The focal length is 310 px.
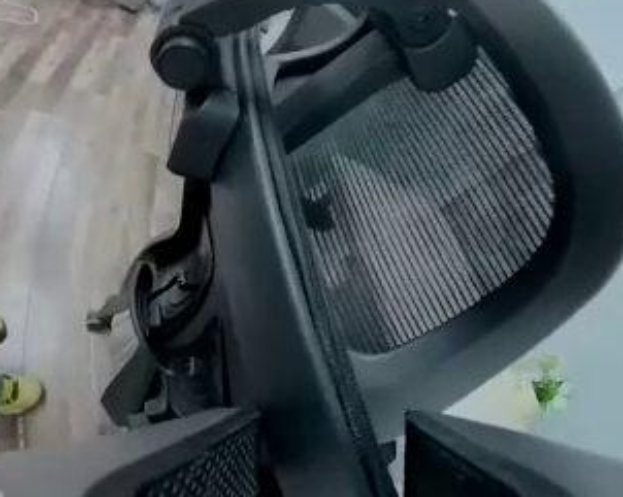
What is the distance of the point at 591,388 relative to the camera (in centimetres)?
65.3

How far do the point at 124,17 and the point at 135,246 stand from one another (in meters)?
1.810

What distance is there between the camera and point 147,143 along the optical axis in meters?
1.320

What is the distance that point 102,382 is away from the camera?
77.0 cm

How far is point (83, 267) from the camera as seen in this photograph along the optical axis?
0.908m

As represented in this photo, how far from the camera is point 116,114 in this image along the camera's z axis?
1.299 metres

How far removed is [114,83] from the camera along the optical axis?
138.3 cm

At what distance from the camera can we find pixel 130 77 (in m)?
1.464

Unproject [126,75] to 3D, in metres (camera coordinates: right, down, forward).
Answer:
(-1.004, -0.940, 1.460)

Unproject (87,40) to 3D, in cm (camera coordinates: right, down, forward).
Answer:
(-129.8, -120.5, 141.9)

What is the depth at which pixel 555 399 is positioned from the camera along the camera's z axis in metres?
0.620

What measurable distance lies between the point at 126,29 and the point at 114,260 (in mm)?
1689

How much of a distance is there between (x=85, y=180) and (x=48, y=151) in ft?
0.687

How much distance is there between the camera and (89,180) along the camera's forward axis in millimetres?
1071

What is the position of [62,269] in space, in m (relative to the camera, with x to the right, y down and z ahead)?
(-0.795, 0.058, 0.861)
